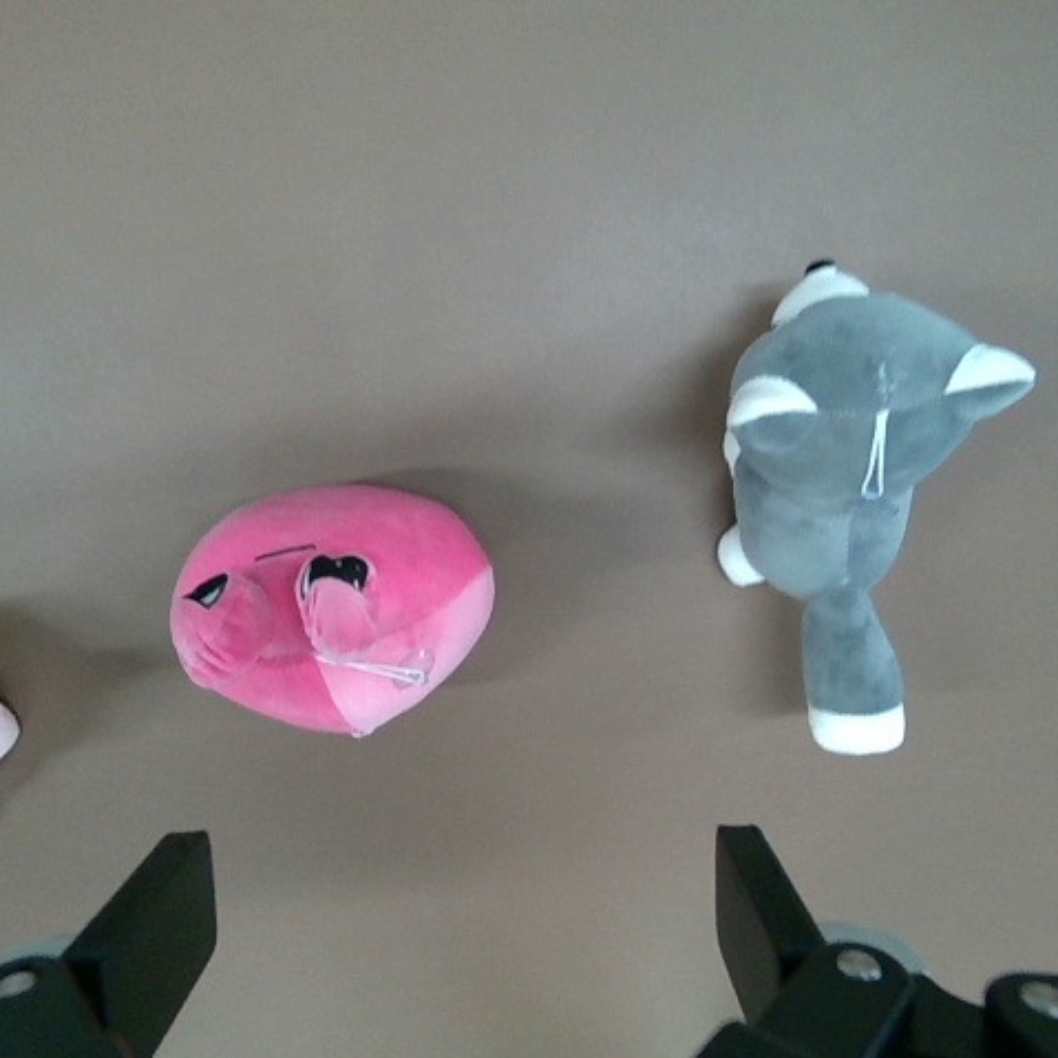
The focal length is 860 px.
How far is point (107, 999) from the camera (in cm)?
11.3
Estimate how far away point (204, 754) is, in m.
0.63
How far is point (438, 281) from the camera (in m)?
0.54
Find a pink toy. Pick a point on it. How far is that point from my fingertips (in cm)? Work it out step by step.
Where the fingertips would meet: at (466, 844), depth ≈ 16.4 cm
Pink toy: at (332, 601), depth ≈ 39.6 cm
Forward = object depth - fingertip depth = 39.6 - 16.4 = 23.2 cm
Right of the fingertips ≈ -7.7 cm
Down from the fingertips ≈ -2.8 cm
Straight-line distance = √(forward² + right² + down²) = √(23.2² + (-7.7)² + (-2.8)²) = 24.6 cm
